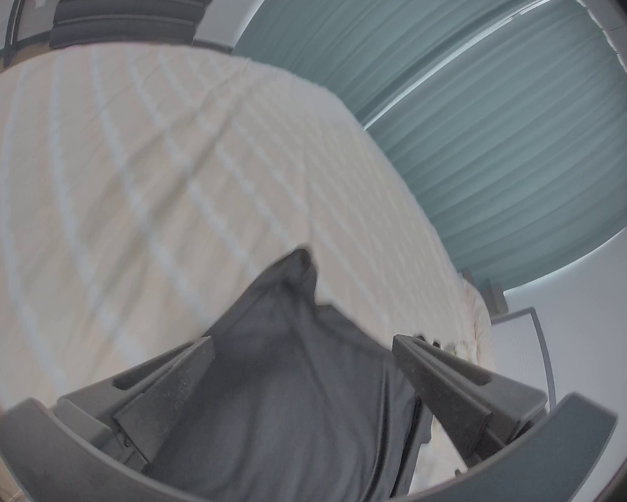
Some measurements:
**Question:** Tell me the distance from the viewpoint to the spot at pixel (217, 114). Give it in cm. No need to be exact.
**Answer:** approximately 28 centimetres

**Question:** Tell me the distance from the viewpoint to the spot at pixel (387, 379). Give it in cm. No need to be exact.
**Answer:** approximately 30 centimetres

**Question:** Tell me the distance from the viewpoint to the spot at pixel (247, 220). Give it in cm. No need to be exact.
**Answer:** approximately 25 centimetres

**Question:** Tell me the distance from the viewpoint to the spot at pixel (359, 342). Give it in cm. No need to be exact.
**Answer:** approximately 28 centimetres

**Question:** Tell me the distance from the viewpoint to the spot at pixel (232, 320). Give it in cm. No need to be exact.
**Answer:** approximately 18 centimetres

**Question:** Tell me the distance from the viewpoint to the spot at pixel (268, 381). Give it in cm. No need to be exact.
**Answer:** approximately 18 centimetres

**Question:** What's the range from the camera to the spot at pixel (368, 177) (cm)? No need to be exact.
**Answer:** approximately 64 centimetres

